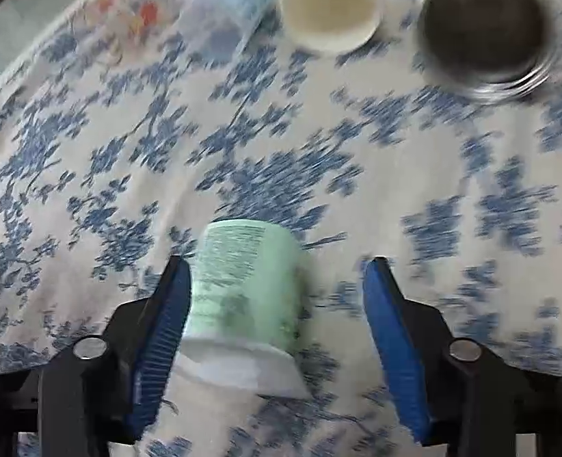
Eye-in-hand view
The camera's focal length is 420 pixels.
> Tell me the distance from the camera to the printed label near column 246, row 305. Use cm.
about 15.5 cm
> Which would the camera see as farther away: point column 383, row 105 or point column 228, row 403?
point column 383, row 105
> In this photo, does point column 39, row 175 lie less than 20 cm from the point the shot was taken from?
no
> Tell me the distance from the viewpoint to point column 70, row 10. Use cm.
about 48.3 cm
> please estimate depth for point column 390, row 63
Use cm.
about 27.5 cm
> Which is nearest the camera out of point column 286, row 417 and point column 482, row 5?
point column 286, row 417
